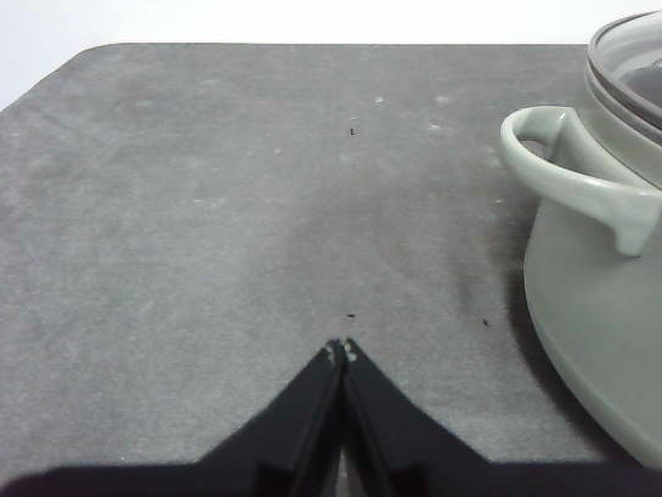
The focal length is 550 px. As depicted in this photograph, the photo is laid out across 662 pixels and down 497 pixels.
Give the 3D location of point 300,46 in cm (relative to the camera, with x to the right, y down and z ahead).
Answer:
(-4.0, -26.7, 73.0)

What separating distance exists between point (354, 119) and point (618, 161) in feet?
1.190

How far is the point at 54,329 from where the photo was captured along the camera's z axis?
302 mm

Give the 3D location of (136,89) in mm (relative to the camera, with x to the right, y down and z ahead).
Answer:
(-210, -172, 602)

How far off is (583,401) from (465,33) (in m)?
0.620

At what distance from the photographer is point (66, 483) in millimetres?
55

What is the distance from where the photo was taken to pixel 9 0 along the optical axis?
2.370 feet

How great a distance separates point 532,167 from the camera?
0.186 meters

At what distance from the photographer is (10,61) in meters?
0.760

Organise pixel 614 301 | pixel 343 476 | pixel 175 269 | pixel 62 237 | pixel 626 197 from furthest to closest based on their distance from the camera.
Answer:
1. pixel 62 237
2. pixel 175 269
3. pixel 343 476
4. pixel 614 301
5. pixel 626 197

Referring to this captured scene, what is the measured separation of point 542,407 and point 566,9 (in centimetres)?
63.5

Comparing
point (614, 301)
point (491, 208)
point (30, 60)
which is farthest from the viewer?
point (30, 60)

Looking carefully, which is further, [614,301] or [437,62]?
[437,62]

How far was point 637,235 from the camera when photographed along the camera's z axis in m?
0.180

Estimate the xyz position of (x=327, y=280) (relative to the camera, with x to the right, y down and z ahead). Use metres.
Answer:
(-0.002, 0.019, 0.335)

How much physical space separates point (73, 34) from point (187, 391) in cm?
65.4

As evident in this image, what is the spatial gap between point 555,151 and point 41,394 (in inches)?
10.18

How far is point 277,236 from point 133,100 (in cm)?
30.3

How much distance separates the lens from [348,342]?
0.954 ft

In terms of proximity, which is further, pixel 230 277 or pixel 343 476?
pixel 230 277

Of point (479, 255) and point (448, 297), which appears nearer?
point (448, 297)

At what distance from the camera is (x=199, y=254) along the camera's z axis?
14.04 inches

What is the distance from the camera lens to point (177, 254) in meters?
0.357
